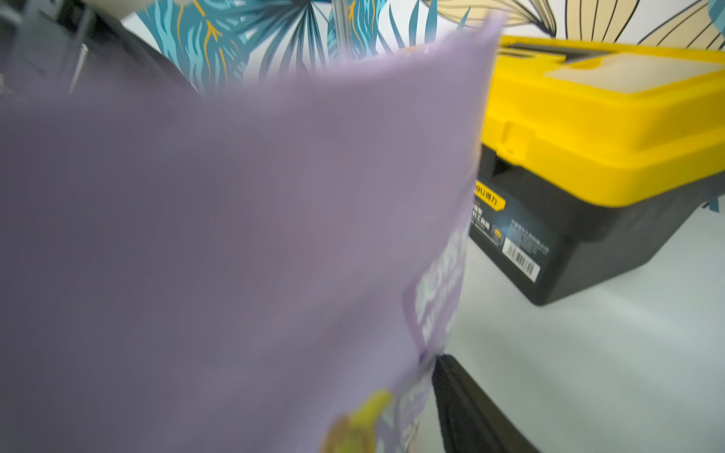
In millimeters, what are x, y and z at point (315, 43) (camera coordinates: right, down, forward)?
(-113, -467, 713)

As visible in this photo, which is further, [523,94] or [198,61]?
[198,61]

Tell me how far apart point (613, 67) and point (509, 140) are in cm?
9.2

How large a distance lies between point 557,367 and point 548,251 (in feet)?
0.30

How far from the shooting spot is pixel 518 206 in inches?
9.13

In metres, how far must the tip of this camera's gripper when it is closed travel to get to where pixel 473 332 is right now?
0.19

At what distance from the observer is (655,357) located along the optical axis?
20.9 cm

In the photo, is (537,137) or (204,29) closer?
(537,137)

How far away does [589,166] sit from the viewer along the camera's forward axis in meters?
0.15

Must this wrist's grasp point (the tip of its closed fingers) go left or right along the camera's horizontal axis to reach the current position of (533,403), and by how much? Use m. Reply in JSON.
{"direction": "right", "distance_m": 0.137}

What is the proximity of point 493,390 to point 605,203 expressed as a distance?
0.15 m

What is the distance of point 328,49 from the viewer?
74.1 cm

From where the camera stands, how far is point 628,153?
5.88 inches

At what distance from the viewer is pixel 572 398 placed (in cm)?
19.6

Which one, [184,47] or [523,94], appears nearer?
[523,94]

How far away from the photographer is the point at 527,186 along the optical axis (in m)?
0.20

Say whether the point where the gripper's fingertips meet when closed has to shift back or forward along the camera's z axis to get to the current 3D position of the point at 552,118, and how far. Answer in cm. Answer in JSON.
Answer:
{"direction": "forward", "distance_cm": 8.4}

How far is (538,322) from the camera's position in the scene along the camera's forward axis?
24.0cm

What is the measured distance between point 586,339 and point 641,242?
0.09 m

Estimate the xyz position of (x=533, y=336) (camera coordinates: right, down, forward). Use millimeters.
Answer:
(162, 97, 232)

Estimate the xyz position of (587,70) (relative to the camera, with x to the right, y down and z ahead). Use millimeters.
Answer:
(185, -114, 203)

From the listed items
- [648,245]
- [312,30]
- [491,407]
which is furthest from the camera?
[312,30]

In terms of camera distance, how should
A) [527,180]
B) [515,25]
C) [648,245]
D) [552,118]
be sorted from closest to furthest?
[552,118] < [527,180] < [648,245] < [515,25]

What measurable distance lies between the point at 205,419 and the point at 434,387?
79mm

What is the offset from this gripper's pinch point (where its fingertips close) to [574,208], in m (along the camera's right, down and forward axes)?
(0.145, -0.059, 0.074)

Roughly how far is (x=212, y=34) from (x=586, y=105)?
0.70 meters

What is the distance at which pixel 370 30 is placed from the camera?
2.195 ft
